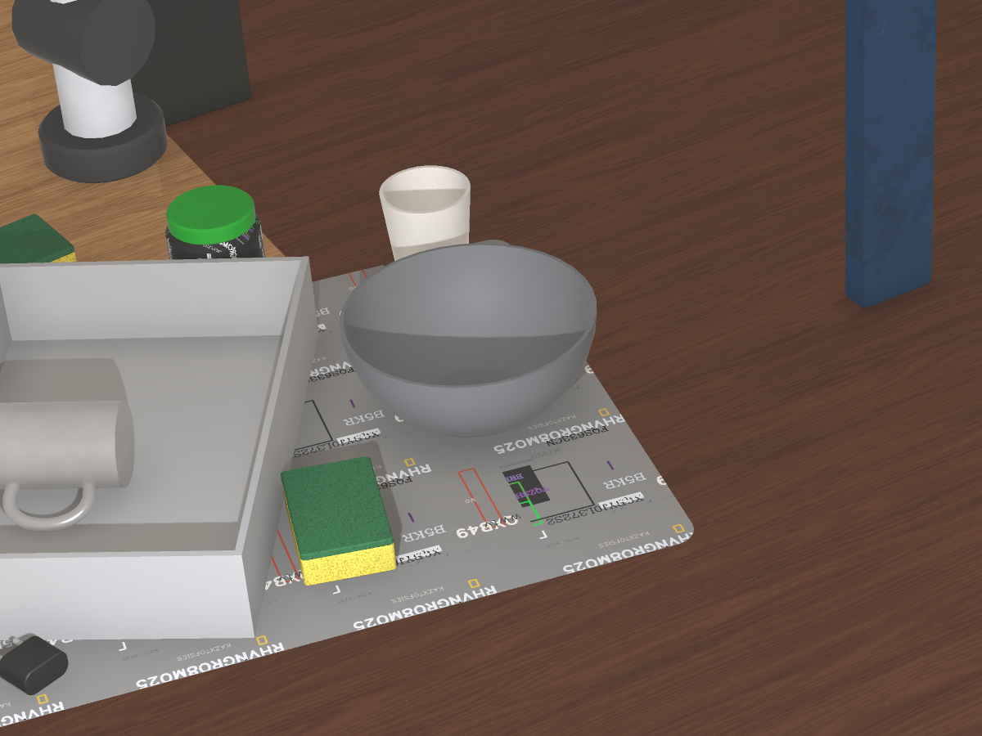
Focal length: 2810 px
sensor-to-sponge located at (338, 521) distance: 2.04 m
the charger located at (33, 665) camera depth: 1.95 m
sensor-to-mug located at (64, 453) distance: 2.09 m
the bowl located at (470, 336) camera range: 2.25 m
